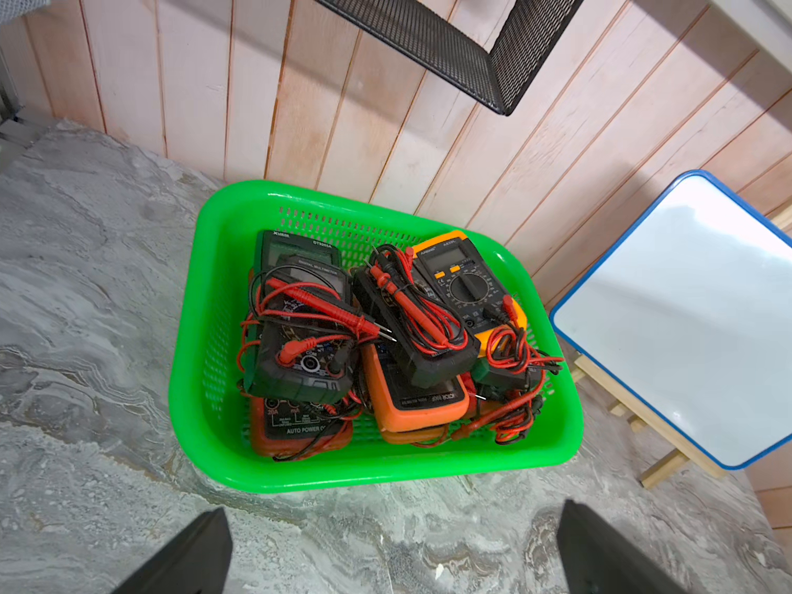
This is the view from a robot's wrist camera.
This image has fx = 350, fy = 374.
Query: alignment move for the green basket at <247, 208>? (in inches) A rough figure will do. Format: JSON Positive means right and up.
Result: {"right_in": -5, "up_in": 1}
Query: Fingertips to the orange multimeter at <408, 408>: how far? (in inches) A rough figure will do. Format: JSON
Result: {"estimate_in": 7}
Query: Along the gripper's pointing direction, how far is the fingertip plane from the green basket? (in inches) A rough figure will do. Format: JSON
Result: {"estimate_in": 11}
